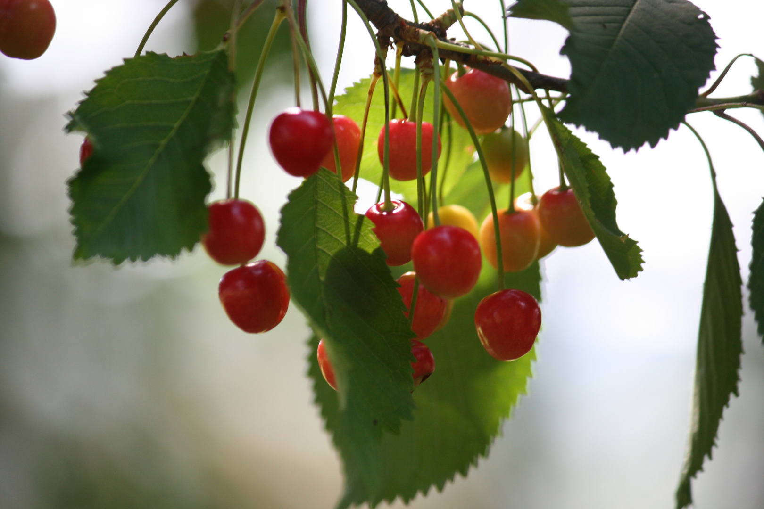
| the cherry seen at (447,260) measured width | 20 mm |
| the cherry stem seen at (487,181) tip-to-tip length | 69 mm |
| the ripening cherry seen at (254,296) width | 20 mm |
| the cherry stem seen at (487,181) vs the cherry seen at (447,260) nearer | the cherry |
